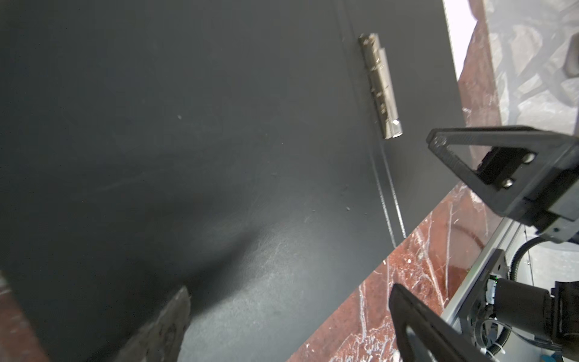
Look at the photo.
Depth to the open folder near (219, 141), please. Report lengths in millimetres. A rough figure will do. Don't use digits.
one hundred twenty-four millimetres
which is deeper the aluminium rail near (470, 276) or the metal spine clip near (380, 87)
the aluminium rail
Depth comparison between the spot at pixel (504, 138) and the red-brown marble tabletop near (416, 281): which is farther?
the red-brown marble tabletop near (416, 281)
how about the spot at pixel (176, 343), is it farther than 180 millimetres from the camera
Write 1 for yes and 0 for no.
0
